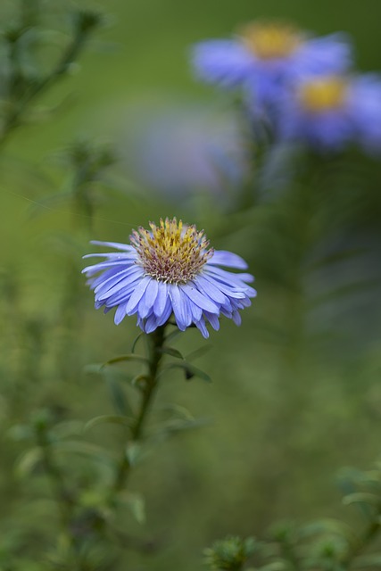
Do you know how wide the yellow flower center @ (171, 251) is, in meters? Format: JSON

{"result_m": 0.015}

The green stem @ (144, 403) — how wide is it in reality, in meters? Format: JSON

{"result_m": 0.002}

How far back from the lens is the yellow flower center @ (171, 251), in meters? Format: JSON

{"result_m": 0.211}

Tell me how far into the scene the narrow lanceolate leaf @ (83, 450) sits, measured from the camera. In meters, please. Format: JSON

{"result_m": 0.227}

